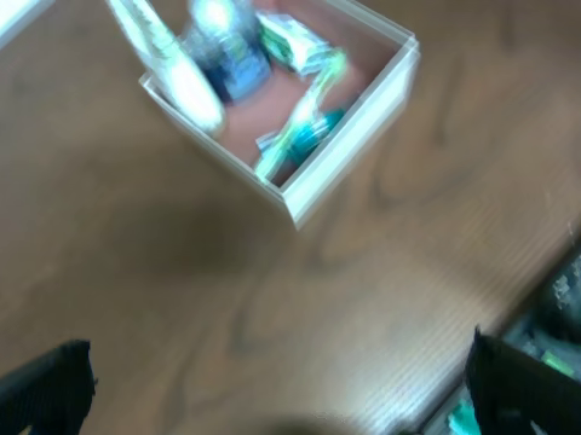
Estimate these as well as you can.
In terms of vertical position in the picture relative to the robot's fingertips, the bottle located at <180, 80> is further up.
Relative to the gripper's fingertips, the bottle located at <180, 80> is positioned 78 millimetres left, 31 millimetres up and 281 millimetres forward.
